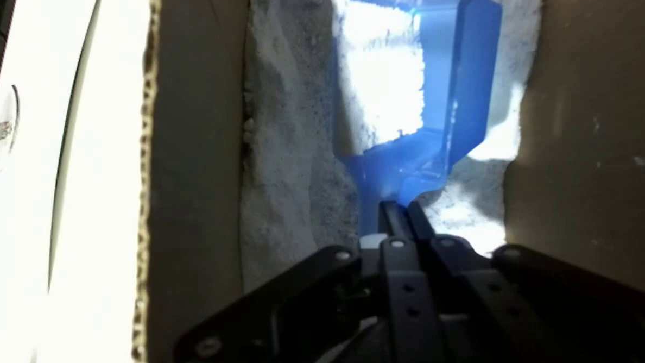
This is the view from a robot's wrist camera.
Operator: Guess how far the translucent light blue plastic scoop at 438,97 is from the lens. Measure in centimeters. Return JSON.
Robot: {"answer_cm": 15.5}
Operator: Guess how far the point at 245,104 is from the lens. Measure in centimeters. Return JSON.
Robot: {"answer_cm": 20.8}
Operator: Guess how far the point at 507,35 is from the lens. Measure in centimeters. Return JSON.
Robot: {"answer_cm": 22.4}
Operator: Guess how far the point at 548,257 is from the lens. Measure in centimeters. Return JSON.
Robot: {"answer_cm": 11.9}
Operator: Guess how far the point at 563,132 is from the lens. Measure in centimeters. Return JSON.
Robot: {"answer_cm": 19.7}
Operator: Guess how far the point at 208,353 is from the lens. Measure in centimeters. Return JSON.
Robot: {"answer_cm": 8.4}
